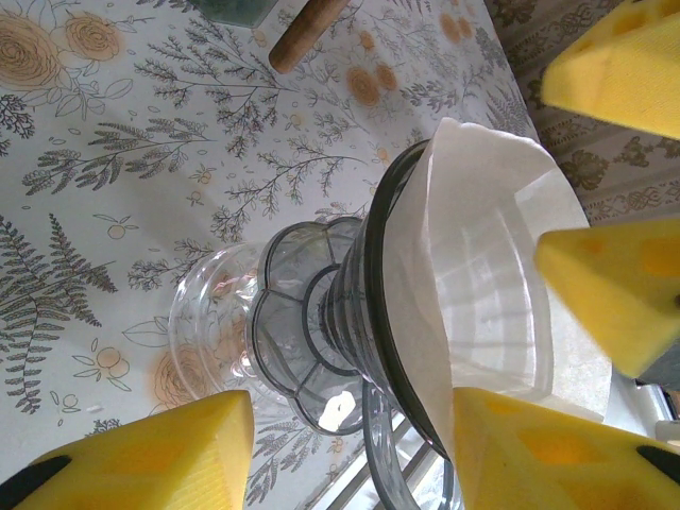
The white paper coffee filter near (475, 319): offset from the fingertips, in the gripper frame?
Move 5.1 cm to the right, 2.5 cm down and 7.0 cm forward.

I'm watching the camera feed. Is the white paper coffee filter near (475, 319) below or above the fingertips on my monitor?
The white paper coffee filter near (475, 319) appears above the fingertips in the image.

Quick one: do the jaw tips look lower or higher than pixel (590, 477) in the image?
The jaw tips are higher in the image.

